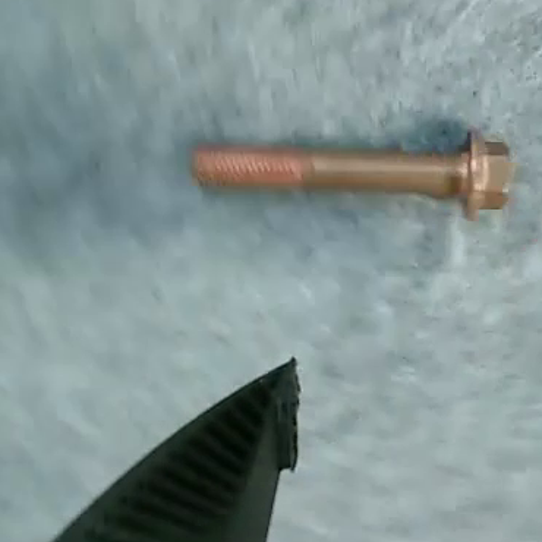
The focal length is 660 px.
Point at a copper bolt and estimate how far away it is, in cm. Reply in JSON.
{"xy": [347, 169], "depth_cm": 15.2}
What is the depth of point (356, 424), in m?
0.19
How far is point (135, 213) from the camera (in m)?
0.17
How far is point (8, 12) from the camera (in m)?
0.15
